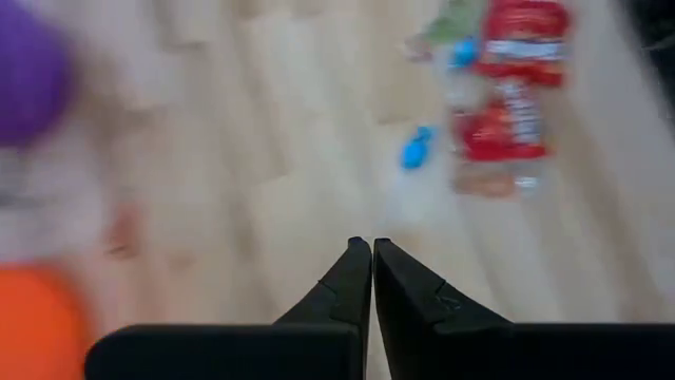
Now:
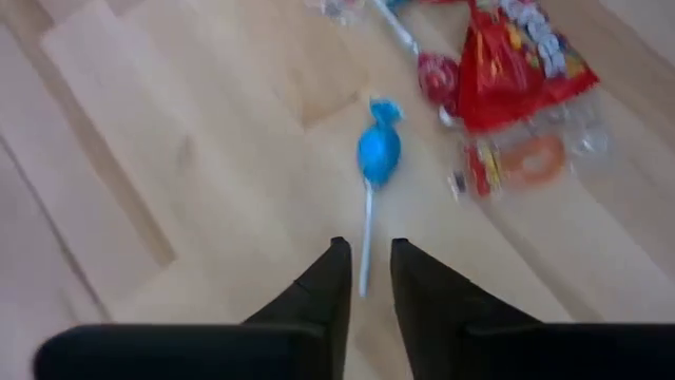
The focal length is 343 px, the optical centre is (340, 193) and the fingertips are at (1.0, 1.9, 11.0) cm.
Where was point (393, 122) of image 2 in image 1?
[428, 141]
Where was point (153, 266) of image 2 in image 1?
[275, 175]
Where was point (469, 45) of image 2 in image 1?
[481, 113]
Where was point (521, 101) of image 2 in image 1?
[498, 152]
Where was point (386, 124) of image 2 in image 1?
[423, 141]
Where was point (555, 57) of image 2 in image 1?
[526, 135]
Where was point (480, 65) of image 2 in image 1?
[482, 126]
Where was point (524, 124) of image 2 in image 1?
[497, 164]
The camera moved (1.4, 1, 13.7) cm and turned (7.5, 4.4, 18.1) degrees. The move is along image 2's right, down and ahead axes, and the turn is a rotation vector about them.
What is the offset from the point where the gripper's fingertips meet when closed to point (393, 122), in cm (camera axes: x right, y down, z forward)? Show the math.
Same point in image 1: (428, 141)
Lens distortion: small
With the camera's turn undone = (428, 141) rotated by (-7.5, -4.4, -18.1) degrees = (387, 166)
Parallax in y = 166 - 122 = 44 px
Pixels from centre = 166 - 193 = -27 px
Depth = (focal length * move down - pixels from centre * move ahead) / parallax = (343 * 1 - (-27) * 13.7) / 44 = (343 - (-369.9)) / 44 = 712.9 / 44 = 16.2 cm
Right of the camera = (x - centre x) * depth / focal length = (393 - 340) * 16.2 / 343 = 2.5 cm
Down from the camera = (y - centre y) * depth / focal length = (122 - 193) * 16.2 / 343 = -3.4 cm
From the fingertips = (right, down, depth) - fingertips = (2.5, -3.4, 16.2) - (1.0, 1.9, 11.0) = (1.5, -5.3, 5.2) cm
Is that point where the fingertips would close? no
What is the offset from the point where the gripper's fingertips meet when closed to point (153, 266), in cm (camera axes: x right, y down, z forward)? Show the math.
Same point in image 1: (275, 175)
Lens distortion: small
With the camera's turn undone = (275, 175) rotated by (-7.5, -4.4, -18.1) degrees = (252, 245)
Parallax in x = 252 - 153 = 99 px
Pixels from centre = 252 - 340 = -88 px
Depth = (focal length * move right - pixels from centre * move ahead) / parallax = (343 * 1.4 - (-88) * 13.7) / 99 = (480.2 - (-1205.6)) / 99 = 1685.8 / 99 = 17.0 cm
Right of the camera = (x - centre x) * depth / focal length = (153 - 340) * 17.0 / 343 = -9.3 cm
Down from the camera = (y - centre y) * depth / focal length = (266 - 193) * 17.0 / 343 = 3.6 cm
From the fingertips = (right, down, depth) - fingertips = (-9.3, 3.6, 17.0) - (1.0, 1.9, 11.0) = (-10.3, 1.7, 6.0) cm
Is that point where the fingertips would close? no
